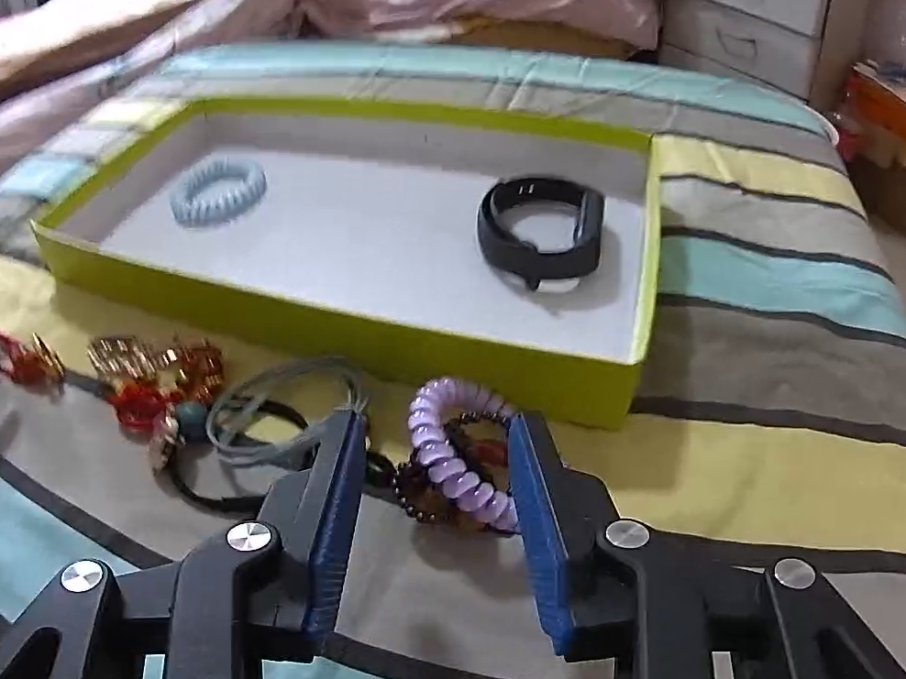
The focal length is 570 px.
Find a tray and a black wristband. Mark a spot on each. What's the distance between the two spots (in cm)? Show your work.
Tray: pixel (357, 257), depth ≈ 24.3 cm
Black wristband: pixel (510, 254), depth ≈ 22.0 cm
Difference in the image plane ≈ 6.3 cm
Depth difference = 24.3 - 22.0 = 2.3 cm
Distance = √(difference in the image plane² + depth difference²) = √(6.3² + 2.3²) = 6.7 cm
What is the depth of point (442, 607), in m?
0.14
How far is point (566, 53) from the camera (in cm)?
105.4
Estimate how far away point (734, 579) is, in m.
0.07
